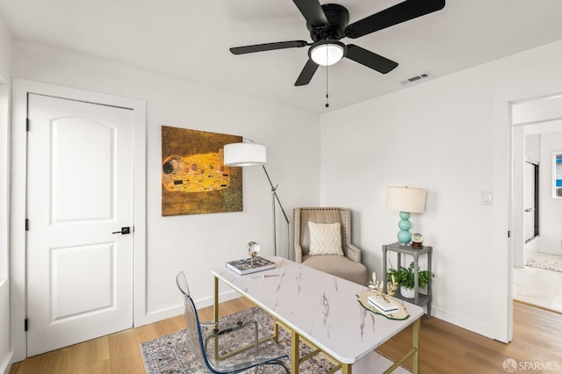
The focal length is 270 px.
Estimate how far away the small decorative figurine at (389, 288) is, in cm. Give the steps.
Opposite edges: (368, 301), (394, 275)
Physical size ≈ 21.0 cm
Size in the image = √((394 - 368)² + (301 - 275)²) = 37 px
Depth = focal length · physical size / size in the image = 270 · 21.0 / 37 = 153.2 cm
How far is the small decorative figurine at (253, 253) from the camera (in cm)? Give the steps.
Opposite edges: (251, 241), (253, 265)
Physical size ≈ 19.9 cm
Size in the image = √((253 - 251)² + (265 - 241)²) = 24 px
Depth = focal length · physical size / size in the image = 270 · 19.9 / 24 = 223.9 cm
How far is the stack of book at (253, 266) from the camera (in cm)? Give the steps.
Opposite edges: (229, 269), (273, 261)
Physical size ≈ 35.1 cm
Size in the image = √((273 - 229)² + (269 - 261)²) = 45 px
Depth = focal length · physical size / size in the image = 270 · 35.1 / 45 = 210.6 cm
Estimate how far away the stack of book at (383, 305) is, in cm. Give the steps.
Opposite edges: (370, 295), (395, 311)
Physical size ≈ 15.6 cm
Size in the image = √((395 - 370)² + (311 - 295)²) = 30 px
Depth = focal length · physical size / size in the image = 270 · 15.6 / 30 = 140.4 cm
